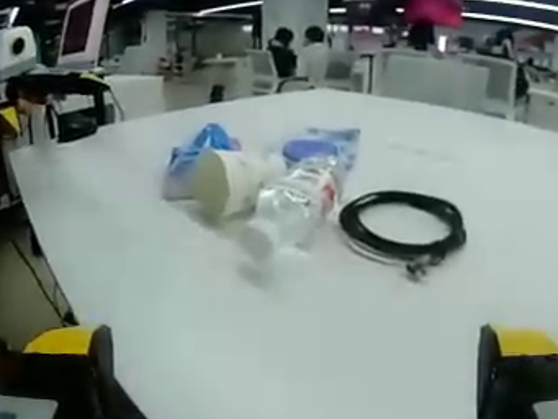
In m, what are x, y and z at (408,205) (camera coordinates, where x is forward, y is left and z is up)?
(0.385, -0.150, 0.003)

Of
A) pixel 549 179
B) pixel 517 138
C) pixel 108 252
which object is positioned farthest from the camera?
pixel 517 138

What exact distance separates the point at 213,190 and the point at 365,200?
6.55 inches

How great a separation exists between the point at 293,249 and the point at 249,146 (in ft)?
1.075

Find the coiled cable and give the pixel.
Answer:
(401,225)

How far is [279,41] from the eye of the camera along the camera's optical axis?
3562 millimetres

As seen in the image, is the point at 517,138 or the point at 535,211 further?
the point at 517,138

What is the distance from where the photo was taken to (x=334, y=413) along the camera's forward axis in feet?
0.540

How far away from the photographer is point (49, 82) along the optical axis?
1.232 ft

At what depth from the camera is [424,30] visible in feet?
8.291

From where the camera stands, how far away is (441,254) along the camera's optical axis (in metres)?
0.281

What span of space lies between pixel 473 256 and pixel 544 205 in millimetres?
202

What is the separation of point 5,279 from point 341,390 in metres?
1.813

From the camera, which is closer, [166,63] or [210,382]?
[210,382]

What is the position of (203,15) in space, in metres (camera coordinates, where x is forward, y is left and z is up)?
(4.717, 1.206, 2.981)

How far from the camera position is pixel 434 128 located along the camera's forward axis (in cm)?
74.2

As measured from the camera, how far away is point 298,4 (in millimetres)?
4484

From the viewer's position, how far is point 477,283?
0.829 ft
